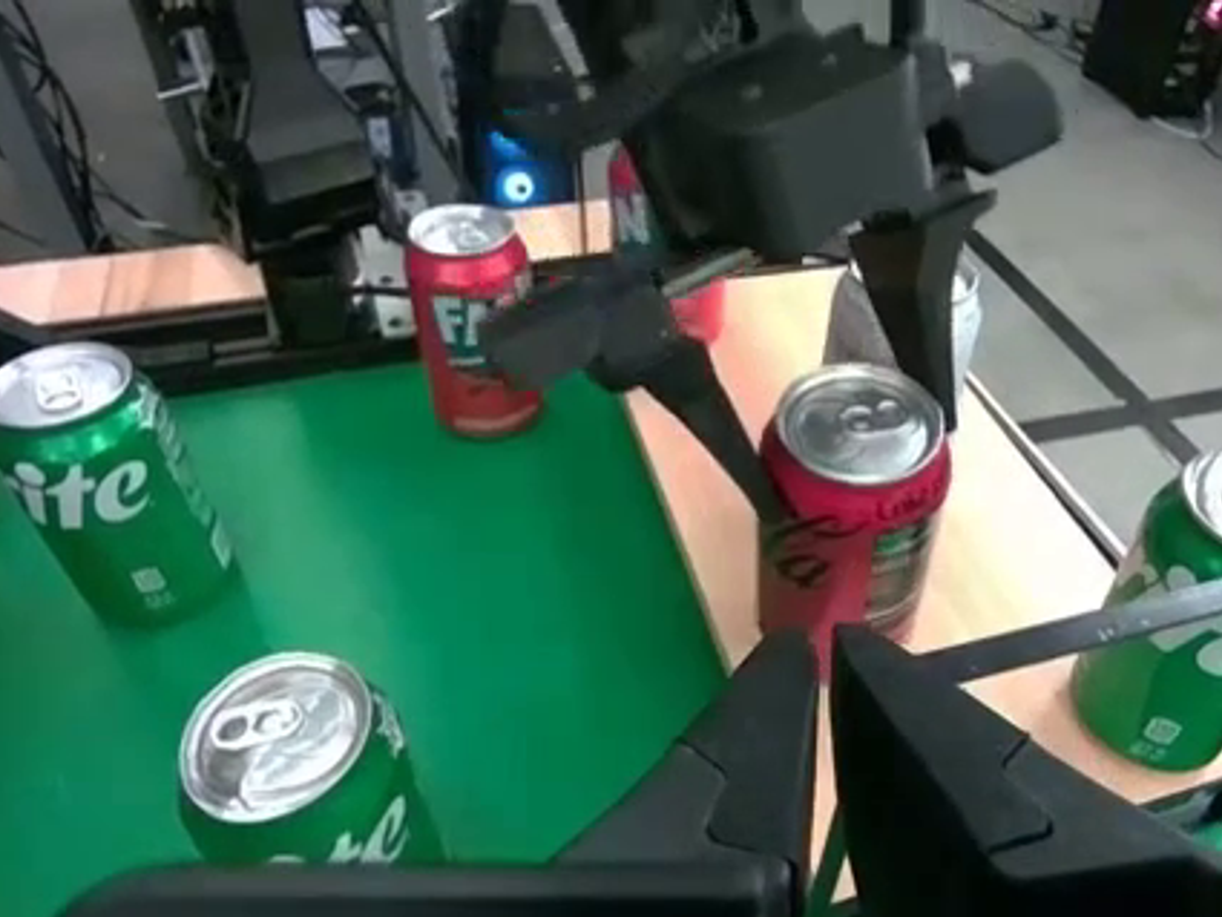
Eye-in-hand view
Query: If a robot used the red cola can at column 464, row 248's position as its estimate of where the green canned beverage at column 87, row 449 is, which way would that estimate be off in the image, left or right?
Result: right
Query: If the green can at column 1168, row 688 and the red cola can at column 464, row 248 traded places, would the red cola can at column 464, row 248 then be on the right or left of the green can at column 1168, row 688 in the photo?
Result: right
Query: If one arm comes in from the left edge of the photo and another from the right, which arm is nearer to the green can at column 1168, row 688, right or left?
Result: right
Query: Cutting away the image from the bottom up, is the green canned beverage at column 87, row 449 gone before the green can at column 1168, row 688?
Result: no
